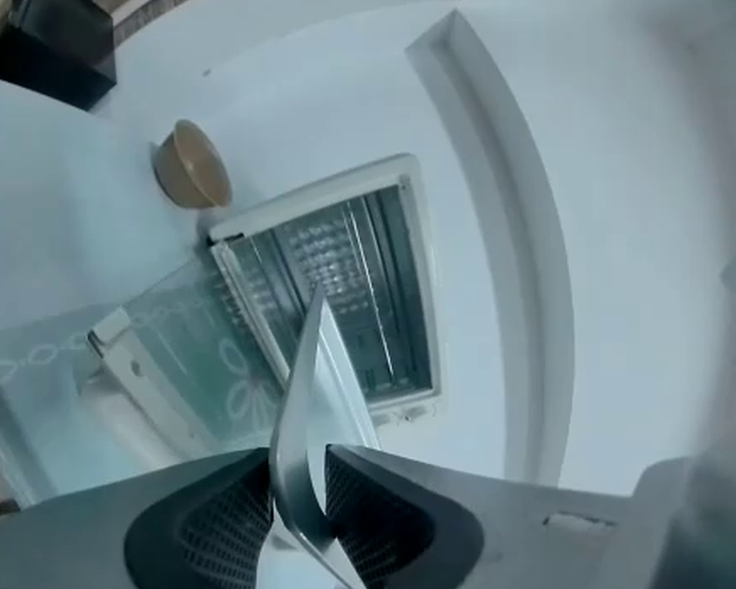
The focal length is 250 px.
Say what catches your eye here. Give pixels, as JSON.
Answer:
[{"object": "bowl", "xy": [193, 164]}, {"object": "lowered glass door", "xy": [167, 356]}, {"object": "rack", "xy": [353, 280]}]

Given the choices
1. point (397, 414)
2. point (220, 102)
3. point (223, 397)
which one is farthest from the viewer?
point (220, 102)

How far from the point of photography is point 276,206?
10.46 inches

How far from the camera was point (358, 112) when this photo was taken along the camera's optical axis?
2.162ft

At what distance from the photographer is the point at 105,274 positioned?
129mm

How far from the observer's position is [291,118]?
0.636 metres

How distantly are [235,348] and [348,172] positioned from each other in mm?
245

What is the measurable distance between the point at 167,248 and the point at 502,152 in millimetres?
869

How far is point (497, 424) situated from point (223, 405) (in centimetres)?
91.8

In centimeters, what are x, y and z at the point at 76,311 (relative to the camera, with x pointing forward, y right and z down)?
(10.0, -18.8, 0.7)

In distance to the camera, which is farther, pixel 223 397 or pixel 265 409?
pixel 265 409

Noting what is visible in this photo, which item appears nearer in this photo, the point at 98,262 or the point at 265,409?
the point at 98,262

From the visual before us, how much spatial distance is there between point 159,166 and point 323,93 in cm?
63.4

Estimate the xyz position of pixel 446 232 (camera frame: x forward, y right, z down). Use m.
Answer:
(0.723, 0.221, -0.174)

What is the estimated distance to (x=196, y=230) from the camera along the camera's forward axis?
260mm

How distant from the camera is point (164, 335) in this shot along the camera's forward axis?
0.563 feet

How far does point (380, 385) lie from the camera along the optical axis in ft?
1.440

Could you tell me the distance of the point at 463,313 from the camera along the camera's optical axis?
75.6 centimetres
